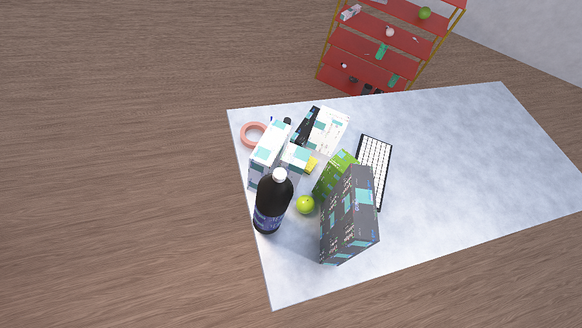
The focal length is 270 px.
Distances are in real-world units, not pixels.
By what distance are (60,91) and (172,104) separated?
734mm

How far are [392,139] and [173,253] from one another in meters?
1.260

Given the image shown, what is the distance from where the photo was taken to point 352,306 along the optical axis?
4.915 ft

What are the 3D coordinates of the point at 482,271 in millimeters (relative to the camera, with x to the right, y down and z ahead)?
(1213, 682, 1729)

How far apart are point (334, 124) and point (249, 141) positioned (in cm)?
30.3

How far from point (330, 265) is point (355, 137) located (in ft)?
1.668

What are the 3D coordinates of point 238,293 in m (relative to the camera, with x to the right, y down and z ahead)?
(-0.279, 0.679, 1.436)

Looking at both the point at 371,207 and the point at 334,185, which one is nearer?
the point at 371,207

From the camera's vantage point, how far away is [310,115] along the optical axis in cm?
105.4

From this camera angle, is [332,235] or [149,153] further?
[149,153]

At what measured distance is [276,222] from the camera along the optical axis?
29.55 inches

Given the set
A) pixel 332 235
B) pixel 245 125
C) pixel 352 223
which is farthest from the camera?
pixel 245 125

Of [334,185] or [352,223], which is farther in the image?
[334,185]

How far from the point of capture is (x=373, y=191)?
0.638 meters

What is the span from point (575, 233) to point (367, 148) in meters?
2.118

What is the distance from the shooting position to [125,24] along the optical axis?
231.9 centimetres

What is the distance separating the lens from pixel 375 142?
3.504ft

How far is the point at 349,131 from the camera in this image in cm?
109.8

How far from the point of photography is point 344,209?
66.2cm

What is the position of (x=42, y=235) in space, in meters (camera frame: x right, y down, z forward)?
(-1.291, 0.373, 1.417)

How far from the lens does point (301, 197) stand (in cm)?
86.2

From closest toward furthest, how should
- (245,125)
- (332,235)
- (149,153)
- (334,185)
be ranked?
(332,235), (334,185), (245,125), (149,153)

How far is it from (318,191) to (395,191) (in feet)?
1.005
